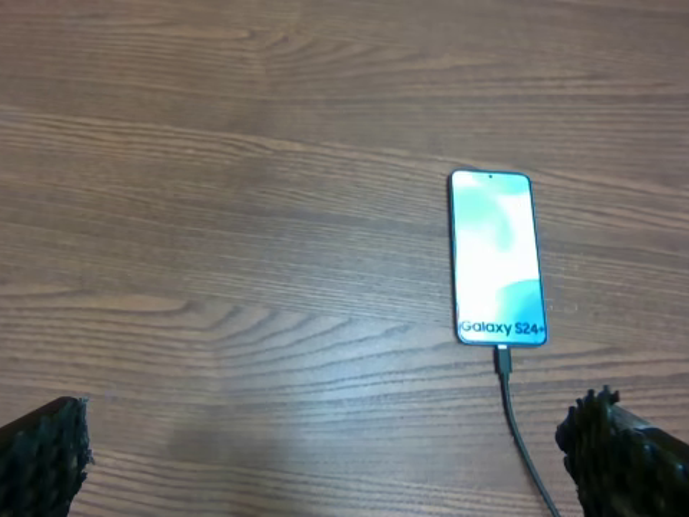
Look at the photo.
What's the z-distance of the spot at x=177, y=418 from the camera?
Approx. 34.8 centimeters.
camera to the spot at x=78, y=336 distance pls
Approx. 35.7 centimeters.
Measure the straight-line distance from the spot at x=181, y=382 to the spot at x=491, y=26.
Approx. 46.8 centimeters.
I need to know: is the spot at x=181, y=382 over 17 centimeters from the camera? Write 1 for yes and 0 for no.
1
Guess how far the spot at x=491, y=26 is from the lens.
Approx. 50.3 centimeters.
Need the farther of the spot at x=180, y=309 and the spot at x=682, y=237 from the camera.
The spot at x=682, y=237.
